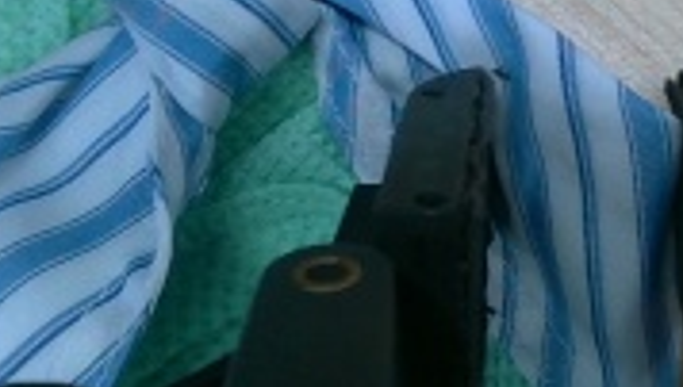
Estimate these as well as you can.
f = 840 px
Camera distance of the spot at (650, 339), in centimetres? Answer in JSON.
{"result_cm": 8.6}
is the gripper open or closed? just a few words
hard to tell from here
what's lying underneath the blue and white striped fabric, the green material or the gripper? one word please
green
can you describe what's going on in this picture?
a dark gripper reaches in from the bottom over some blue and white striped fabric. there's textured green material beneath the fabric, and a bit of pale surface shows in the top right corner.
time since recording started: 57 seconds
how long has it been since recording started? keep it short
57 seconds
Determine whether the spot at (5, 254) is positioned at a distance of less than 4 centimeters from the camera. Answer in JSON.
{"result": false}
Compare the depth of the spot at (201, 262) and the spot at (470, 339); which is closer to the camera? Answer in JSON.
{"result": "spot at (470, 339)"}
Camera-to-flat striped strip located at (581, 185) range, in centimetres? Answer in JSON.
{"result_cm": 8.1}
